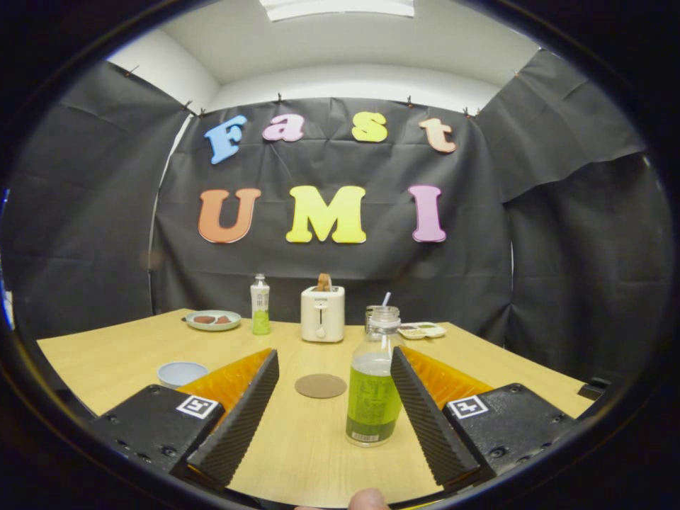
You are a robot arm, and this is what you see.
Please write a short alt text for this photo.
A two-jawed gripper reaches over a wooden table set with bottles, dishes and a toaster, with colourful letters on a black backdrop.
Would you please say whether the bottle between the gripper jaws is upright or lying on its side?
Upright
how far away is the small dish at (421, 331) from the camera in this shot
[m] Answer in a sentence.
The depth is 0.675 metres.
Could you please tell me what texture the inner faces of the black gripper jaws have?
Ridged
